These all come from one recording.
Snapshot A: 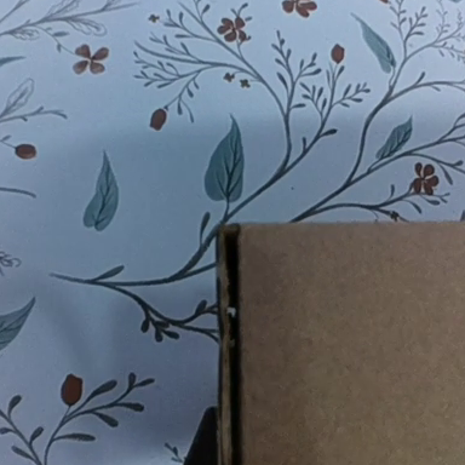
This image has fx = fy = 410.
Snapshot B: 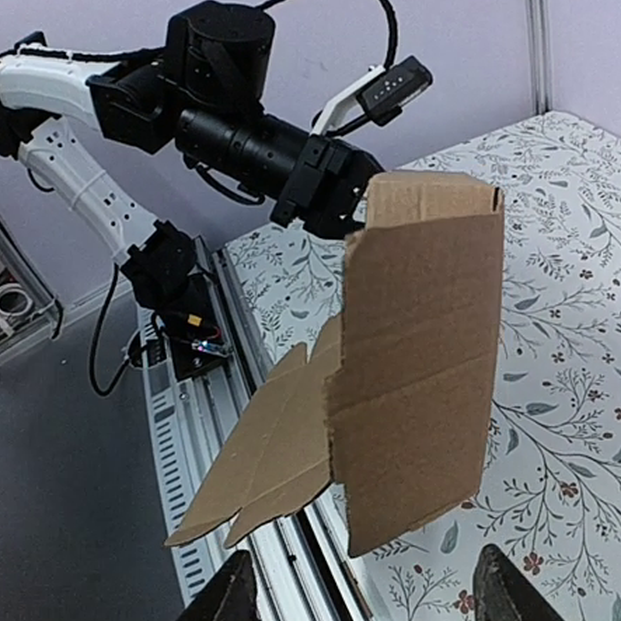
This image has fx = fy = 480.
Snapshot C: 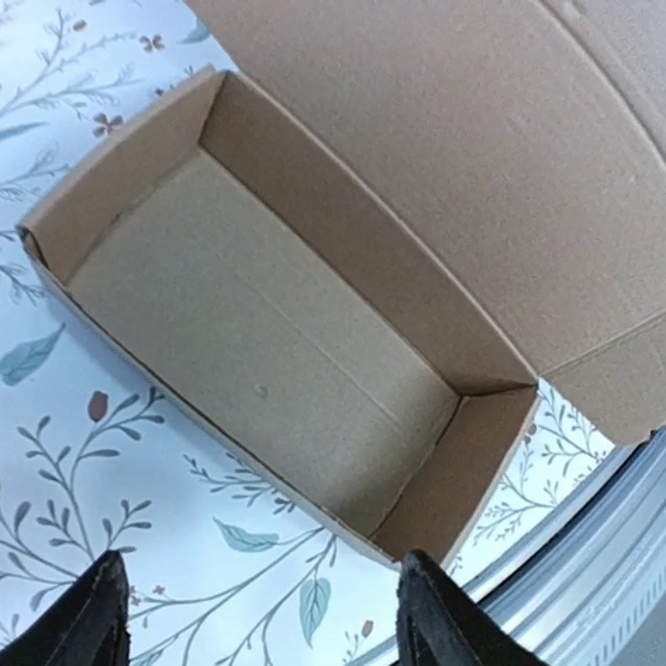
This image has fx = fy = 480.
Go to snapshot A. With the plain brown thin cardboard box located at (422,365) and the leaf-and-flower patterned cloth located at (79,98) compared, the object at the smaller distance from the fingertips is the plain brown thin cardboard box.
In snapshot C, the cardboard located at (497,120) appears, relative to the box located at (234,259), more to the right.
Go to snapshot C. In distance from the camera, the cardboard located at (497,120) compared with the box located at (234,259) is closer.
